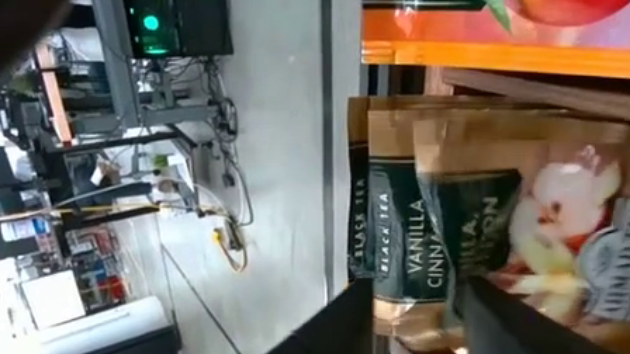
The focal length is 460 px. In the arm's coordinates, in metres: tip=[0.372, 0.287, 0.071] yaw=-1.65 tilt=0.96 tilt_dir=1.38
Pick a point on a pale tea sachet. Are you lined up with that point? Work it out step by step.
Pale tea sachet: at (525, 250)
Spot straight below the gripper: (436, 295)
Gap right in the image ~ 0.012 m
Gap up in the image ~ 0.011 m
Image right, in the arm's axes = (cos(yaw), sin(yaw)) = (cos(-1.65), sin(-1.65)) = (-0.079, -0.997)
Image up, in the arm's axes = (-sin(yaw), cos(yaw)) = (0.997, -0.079)
Move = gap right * image right + gap up * image up = 0.012 * (-0.079, -0.997) + 0.011 * (0.997, -0.079) = (0.010, -0.013) m
New position = tip + move = (0.372, 0.287) + (0.010, -0.013) = (0.382, 0.274) m
Distance to move = sqrt(0.010**2 + (-0.013)**2) = 0.016 m
Lined up (within 0.02 m)? 0.016 < 0.02, so yes
